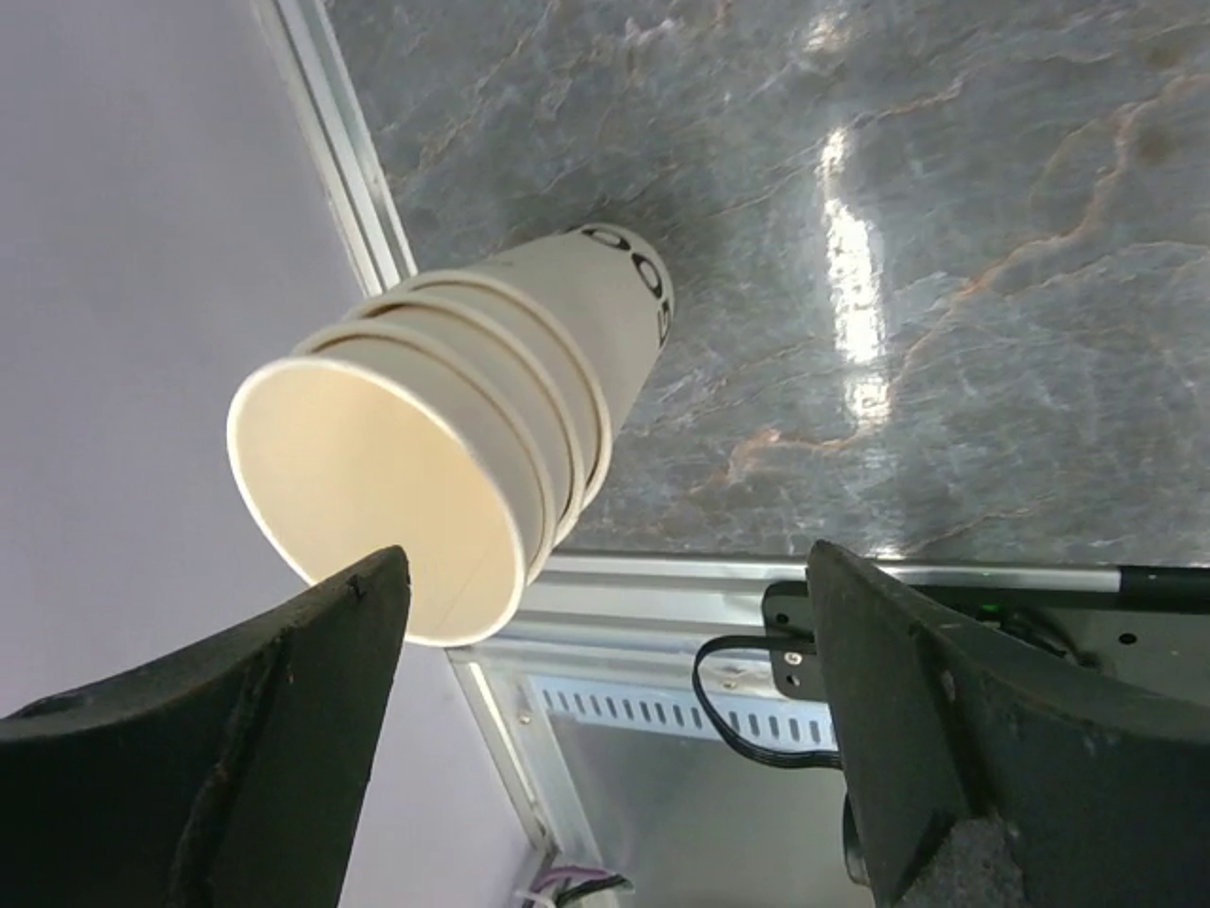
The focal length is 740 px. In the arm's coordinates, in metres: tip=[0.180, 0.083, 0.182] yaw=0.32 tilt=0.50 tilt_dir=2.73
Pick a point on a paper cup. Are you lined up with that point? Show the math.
Paper cup: pixel (363, 445)
Where the gripper would land: (781, 286)
Offset right in the picture ≈ -0.094 m
Offset up in the picture ≈ -0.016 m
Picture right, in the arm's axes = (cos(yaw), sin(yaw)) = (cos(0.32), sin(0.32)) = (0.949, 0.315)
Picture up, in the arm's axes = (-sin(yaw), cos(yaw)) = (-0.315, 0.949)
Move = offset right × picture right + offset up × picture up = -0.094 × (0.949, 0.315) + (-0.016) × (-0.315, 0.949) = (-0.084, -0.045) m
New position = tip + move = (0.180, 0.083) + (-0.084, -0.045) = (0.096, 0.038) m
Length of the move = √((-0.084)² + (-0.045)²) = 0.095 m
Lined up (within 0.02 m)? 0.095 ≥ 0.02, so no
